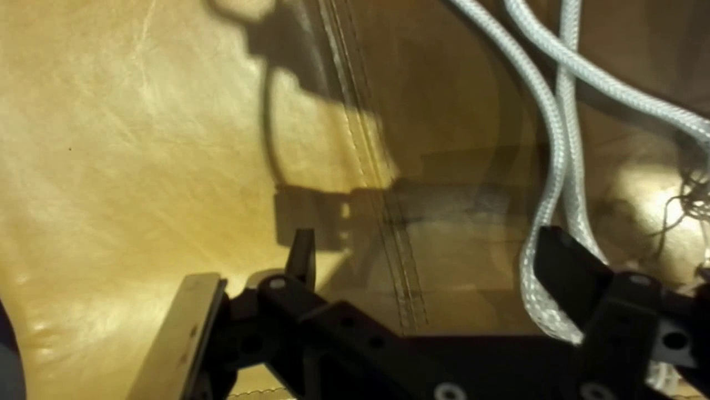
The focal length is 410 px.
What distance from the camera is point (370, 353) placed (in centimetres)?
8.0

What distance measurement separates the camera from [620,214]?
6.93 inches

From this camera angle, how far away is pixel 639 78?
0.521 feet

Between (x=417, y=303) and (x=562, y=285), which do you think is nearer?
(x=562, y=285)

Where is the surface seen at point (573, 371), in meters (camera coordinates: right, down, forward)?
(0.040, 0.031, 0.075)

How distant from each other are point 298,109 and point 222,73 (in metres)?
0.036

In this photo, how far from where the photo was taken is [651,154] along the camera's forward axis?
0.546 ft

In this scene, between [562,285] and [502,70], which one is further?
[502,70]

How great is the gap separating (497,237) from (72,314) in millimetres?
216

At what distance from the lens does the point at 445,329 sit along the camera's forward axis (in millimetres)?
197

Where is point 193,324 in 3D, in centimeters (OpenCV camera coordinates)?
(-3.8, 3.0, 9.7)

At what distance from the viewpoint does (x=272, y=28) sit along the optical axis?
166 millimetres

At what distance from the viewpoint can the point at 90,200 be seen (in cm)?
19.8

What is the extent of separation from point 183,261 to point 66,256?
6.1cm

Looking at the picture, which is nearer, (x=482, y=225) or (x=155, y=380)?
(x=155, y=380)

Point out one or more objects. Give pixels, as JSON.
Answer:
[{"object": "rope", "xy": [558, 139]}]

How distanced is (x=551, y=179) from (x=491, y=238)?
0.035m

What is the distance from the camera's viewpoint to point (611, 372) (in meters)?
0.074
